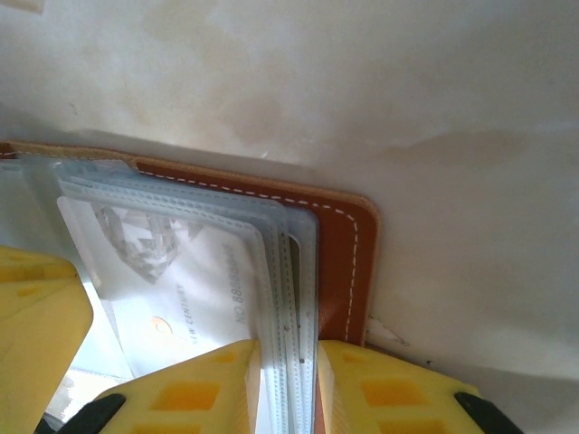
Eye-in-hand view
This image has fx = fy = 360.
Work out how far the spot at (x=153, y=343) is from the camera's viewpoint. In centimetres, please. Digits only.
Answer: 11.3
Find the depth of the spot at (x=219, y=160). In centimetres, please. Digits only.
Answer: 7.9
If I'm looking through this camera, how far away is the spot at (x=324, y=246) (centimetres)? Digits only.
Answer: 7.6
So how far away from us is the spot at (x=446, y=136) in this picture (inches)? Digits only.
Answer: 2.2
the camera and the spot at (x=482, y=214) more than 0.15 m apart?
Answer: No.
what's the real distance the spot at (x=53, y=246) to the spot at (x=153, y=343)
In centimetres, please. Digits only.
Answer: 4.8
